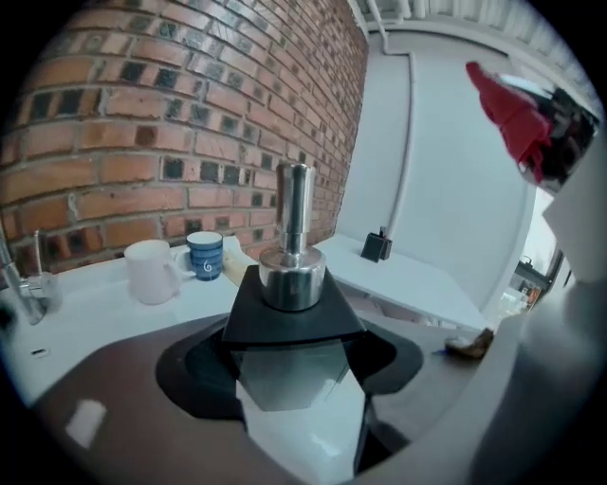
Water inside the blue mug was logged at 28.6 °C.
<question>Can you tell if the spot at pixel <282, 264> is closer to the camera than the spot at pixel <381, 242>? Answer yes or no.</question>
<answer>yes</answer>
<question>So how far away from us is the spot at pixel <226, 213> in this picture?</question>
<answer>Depth: 36.8 cm.</answer>
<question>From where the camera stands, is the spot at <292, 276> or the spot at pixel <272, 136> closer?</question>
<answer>That's the spot at <292, 276>.</answer>
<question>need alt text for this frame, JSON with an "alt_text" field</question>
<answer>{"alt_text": "Fisheye view of a white mug and a blue mug on a white counter by a brick wall, with a shiny metal cylinder in the foreground"}</answer>
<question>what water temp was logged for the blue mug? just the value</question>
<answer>28.6 °C</answer>
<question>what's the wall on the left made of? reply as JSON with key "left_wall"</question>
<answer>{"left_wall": "brick"}</answer>
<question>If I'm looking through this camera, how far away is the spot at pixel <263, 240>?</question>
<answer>I'd say 52.9 cm.</answer>
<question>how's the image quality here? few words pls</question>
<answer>Soft focus, fisheye distortion, dark corners</answer>
